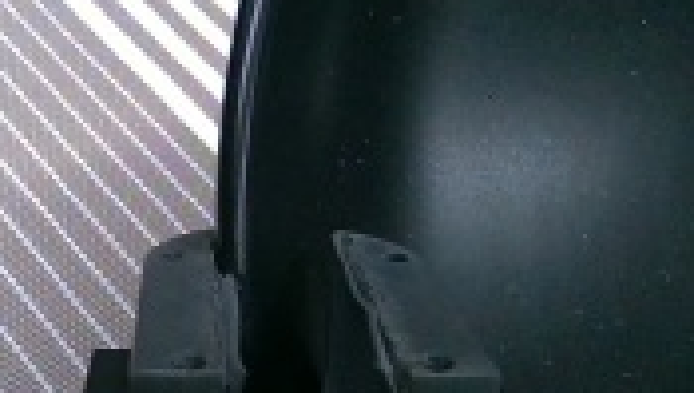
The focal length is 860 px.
### Please identify which of the surface at x=81, y=13 and the surface at x=438, y=355 is nearest the camera.
A) the surface at x=81, y=13
B) the surface at x=438, y=355
B) the surface at x=438, y=355

### Tell me which of the surface at x=370, y=77 and the surface at x=684, y=33 is more distant from the lens.
A) the surface at x=684, y=33
B) the surface at x=370, y=77
A) the surface at x=684, y=33

### Would the surface at x=303, y=81 be more than 200 millimetres from the camera in this shot?
A) No
B) Yes
A) No

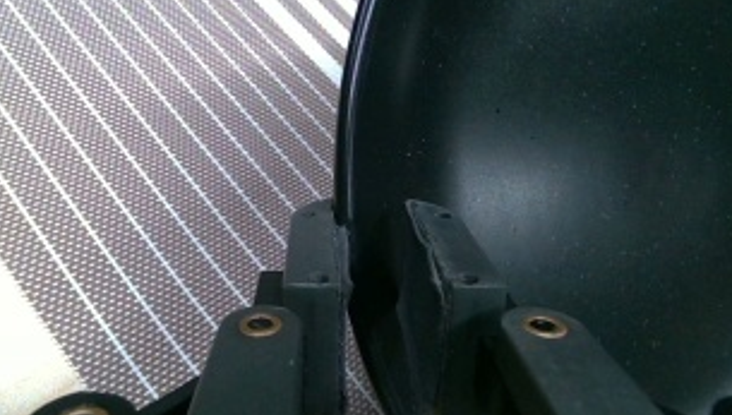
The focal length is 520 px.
### Please identify which of the surface at x=133, y=51 and the surface at x=620, y=255 is nearest the camera.
A) the surface at x=620, y=255
B) the surface at x=133, y=51
A) the surface at x=620, y=255

### Tell me which of the surface at x=380, y=236 and the surface at x=495, y=248 is more distant from the lens.
A) the surface at x=380, y=236
B) the surface at x=495, y=248
B) the surface at x=495, y=248

### Would the surface at x=591, y=310 be more than 200 millimetres from the camera in this shot?
A) Yes
B) No
B) No

